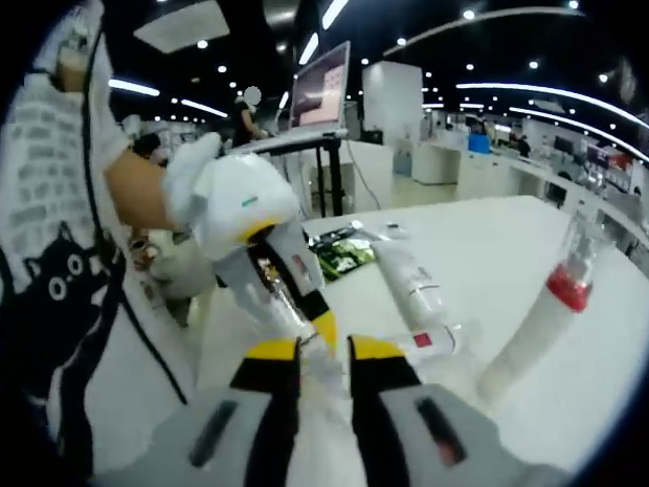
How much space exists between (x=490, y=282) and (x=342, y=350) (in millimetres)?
232

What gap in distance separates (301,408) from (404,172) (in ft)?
13.703

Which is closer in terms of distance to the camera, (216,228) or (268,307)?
(216,228)

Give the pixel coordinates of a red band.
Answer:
(568, 290)

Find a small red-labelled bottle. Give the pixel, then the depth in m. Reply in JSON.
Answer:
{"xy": [435, 340], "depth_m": 0.158}

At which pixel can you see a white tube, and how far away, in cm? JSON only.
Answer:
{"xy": [409, 278], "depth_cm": 23.8}

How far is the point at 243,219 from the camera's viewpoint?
11.0 centimetres

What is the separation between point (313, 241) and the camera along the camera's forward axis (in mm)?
380

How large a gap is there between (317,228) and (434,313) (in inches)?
11.39

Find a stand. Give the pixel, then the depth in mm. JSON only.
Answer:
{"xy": [336, 176], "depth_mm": 697}

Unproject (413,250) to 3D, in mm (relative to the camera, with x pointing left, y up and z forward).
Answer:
(-147, -12, 339)

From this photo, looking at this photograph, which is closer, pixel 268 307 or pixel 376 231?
pixel 268 307

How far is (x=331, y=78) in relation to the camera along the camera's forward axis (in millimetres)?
435

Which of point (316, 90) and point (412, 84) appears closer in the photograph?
point (316, 90)

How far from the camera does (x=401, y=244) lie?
35.8cm

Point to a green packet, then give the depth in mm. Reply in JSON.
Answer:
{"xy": [341, 251], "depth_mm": 347}

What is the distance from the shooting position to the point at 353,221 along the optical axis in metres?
0.449

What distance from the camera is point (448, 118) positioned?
3.833m

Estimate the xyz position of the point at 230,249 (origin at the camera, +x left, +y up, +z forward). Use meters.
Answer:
(0.057, -0.004, 0.125)

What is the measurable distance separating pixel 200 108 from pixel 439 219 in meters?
5.324

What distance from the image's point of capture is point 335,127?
45.4cm

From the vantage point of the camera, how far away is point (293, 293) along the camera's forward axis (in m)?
0.183
